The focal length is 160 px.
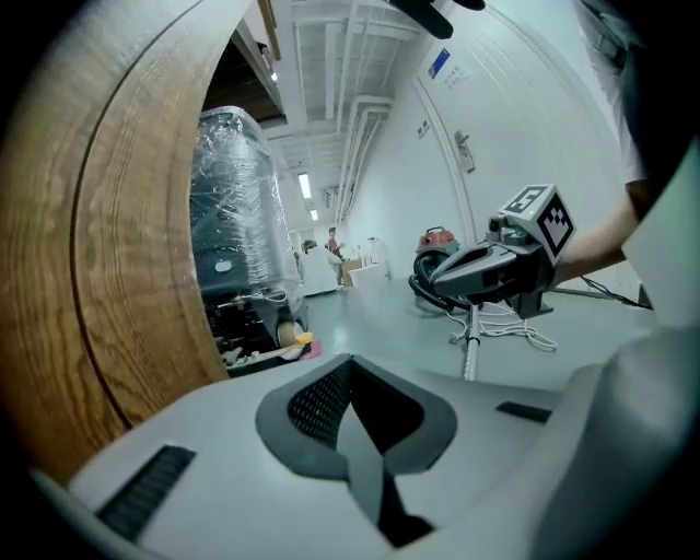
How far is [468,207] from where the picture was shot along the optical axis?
105.1 cm

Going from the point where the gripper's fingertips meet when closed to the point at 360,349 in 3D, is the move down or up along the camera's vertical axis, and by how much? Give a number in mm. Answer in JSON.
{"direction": "down", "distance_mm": 235}

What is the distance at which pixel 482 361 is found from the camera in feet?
1.195

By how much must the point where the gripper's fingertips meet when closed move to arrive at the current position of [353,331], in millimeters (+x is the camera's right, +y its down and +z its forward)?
(15, 225, 676)

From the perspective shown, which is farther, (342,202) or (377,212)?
(342,202)

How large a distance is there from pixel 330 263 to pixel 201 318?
6.859 feet

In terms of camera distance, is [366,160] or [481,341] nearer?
[481,341]

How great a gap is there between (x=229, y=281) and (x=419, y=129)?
2014 millimetres

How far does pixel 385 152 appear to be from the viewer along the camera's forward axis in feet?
6.879

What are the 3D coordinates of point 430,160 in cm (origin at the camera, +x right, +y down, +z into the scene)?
(78.0, -110.9, 130.0)

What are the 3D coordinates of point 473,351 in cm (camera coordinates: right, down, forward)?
(33.1, 20.4, 35.7)

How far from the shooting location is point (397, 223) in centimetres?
236.7

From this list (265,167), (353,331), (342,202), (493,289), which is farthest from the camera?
(342,202)

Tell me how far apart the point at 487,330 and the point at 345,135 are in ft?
10.581

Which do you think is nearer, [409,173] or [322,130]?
[409,173]

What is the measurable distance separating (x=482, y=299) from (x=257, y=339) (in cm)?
69.6

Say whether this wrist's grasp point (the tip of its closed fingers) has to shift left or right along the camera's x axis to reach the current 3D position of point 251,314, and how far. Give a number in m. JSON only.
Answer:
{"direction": "left", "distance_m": 0.354}

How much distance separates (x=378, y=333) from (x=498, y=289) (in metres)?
0.623

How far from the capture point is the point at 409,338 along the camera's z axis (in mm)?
617

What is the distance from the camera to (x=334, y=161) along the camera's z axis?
3.221 m

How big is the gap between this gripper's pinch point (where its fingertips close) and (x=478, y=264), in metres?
0.161

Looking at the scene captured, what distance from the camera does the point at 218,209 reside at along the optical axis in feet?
1.440

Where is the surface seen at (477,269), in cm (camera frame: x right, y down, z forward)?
(13.7, -0.6, 15.0)

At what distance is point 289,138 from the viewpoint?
200.3 cm

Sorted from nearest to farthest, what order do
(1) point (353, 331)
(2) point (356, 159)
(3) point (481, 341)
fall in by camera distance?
(3) point (481, 341)
(1) point (353, 331)
(2) point (356, 159)

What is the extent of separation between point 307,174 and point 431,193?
10.067 ft

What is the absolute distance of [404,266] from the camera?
2488 mm
